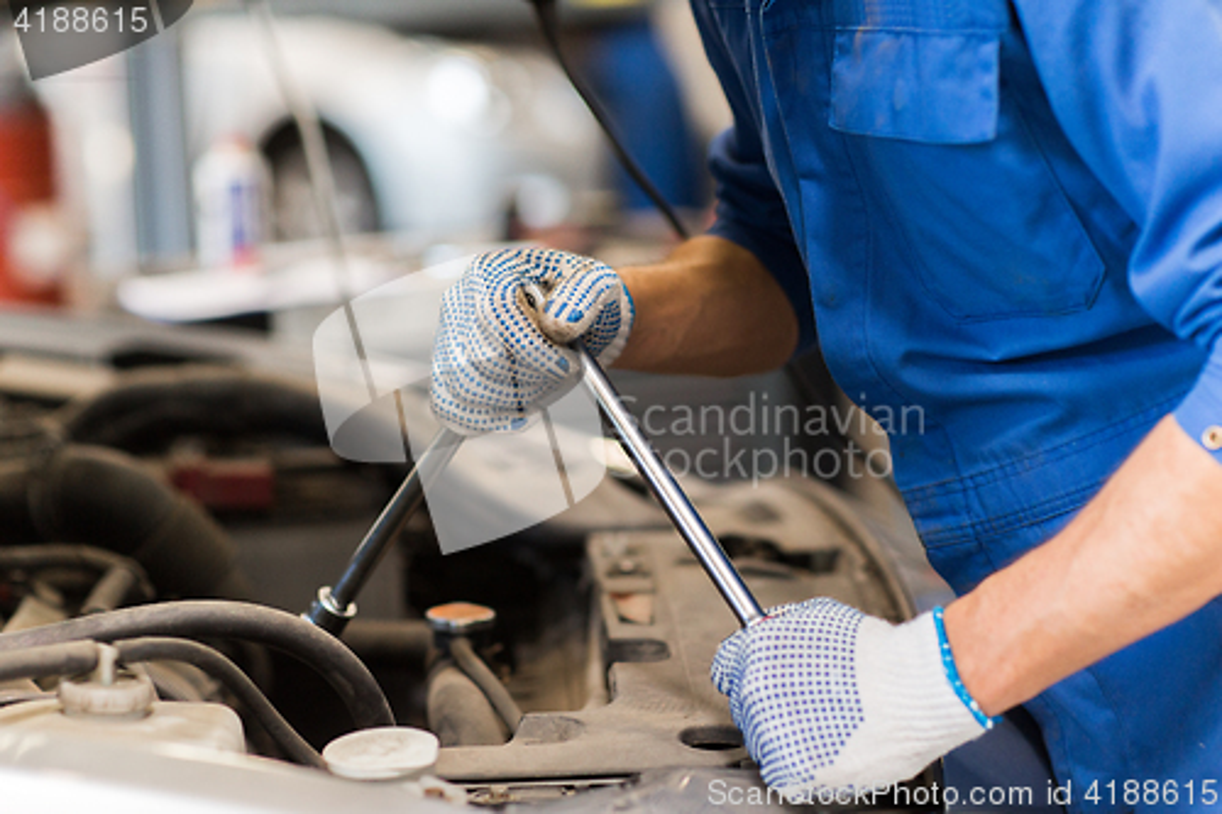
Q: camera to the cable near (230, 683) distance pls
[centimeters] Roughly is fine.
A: About 95cm.
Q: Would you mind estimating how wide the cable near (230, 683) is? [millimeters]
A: About 15mm.
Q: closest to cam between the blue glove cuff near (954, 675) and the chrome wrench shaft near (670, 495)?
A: The blue glove cuff.
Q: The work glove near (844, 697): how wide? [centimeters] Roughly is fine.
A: About 11cm.
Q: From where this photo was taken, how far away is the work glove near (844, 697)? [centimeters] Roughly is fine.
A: About 86cm.
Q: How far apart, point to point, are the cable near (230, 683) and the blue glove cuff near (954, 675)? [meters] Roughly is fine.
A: About 0.46m.
